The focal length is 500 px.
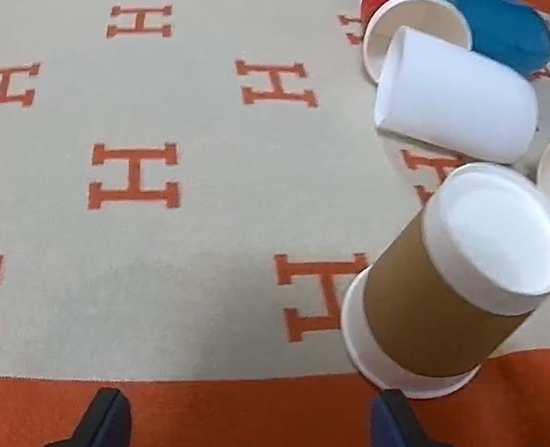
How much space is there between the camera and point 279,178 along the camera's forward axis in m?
0.27

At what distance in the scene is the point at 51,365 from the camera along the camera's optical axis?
0.630ft

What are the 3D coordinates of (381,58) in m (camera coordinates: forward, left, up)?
(0.311, -0.071, 0.110)

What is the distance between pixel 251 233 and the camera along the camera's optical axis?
0.25 metres

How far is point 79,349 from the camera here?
199mm

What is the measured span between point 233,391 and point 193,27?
0.27 metres

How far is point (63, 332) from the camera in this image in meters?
0.20

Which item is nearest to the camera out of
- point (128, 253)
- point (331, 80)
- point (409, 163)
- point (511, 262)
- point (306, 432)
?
point (511, 262)

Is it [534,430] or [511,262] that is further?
[534,430]

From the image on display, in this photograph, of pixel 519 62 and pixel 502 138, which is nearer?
pixel 502 138

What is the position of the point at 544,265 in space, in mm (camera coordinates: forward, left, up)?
(156, -95, -13)

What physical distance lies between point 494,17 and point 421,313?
0.28 metres

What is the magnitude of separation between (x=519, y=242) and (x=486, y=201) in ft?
0.06

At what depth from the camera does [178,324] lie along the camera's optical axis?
214 mm

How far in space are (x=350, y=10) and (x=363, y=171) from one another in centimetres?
18.9

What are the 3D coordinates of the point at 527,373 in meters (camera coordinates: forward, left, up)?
(0.224, -0.132, -0.075)

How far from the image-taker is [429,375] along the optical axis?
0.637ft

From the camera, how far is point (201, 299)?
0.729 ft

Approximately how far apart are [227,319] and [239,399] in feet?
0.12

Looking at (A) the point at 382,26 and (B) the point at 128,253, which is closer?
(B) the point at 128,253

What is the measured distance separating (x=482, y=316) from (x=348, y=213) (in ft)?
0.38

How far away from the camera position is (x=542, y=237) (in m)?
0.16

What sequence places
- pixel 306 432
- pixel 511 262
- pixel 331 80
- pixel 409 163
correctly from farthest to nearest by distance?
1. pixel 331 80
2. pixel 409 163
3. pixel 306 432
4. pixel 511 262
